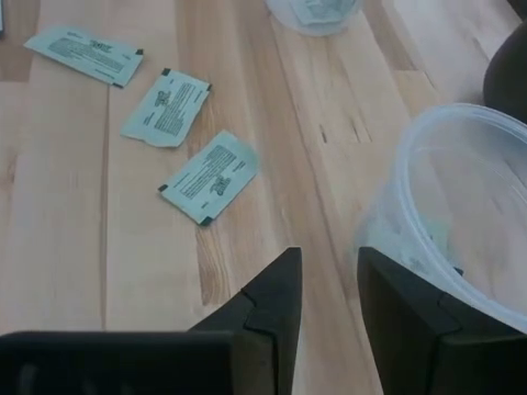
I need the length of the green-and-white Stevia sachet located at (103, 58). My estimate is 66 mm.
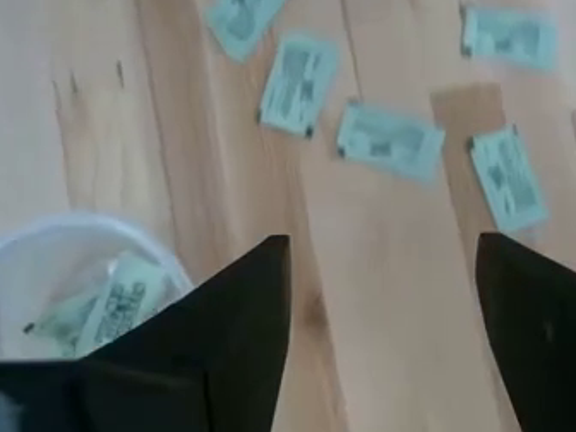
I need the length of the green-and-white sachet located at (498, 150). My estimate is 62 mm.
